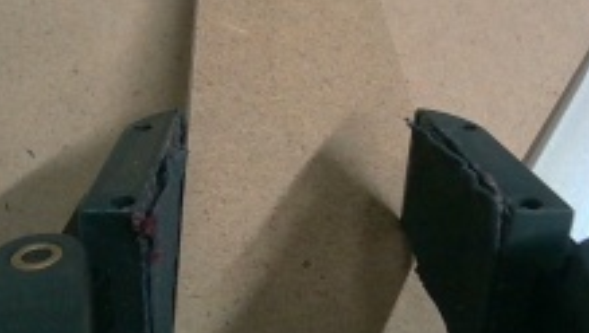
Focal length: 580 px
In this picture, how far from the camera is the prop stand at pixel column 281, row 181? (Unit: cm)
~9 cm
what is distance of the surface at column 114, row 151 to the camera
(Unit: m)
~0.08 m
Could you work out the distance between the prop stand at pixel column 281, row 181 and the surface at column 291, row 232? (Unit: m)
~0.01 m
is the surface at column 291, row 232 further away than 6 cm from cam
yes
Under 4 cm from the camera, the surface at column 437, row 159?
no
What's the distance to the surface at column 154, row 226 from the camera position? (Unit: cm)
~7 cm
